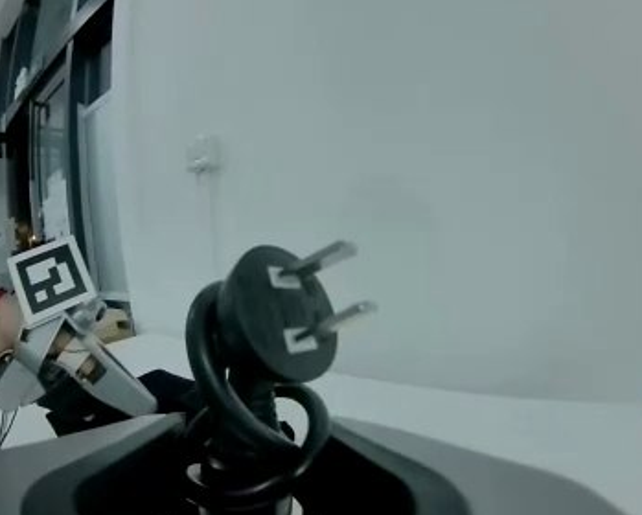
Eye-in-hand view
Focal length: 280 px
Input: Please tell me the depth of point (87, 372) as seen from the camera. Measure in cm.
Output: The camera is separated from point (87, 372) by 16.9 cm.
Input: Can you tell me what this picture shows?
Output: A black power plug with its cord looped around it is held up by a gripper in front of a plain pale wall, with a patterned marker on another device and a dark-framed window to the left.
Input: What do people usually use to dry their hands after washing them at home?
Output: A towel
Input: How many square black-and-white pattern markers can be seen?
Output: Just one
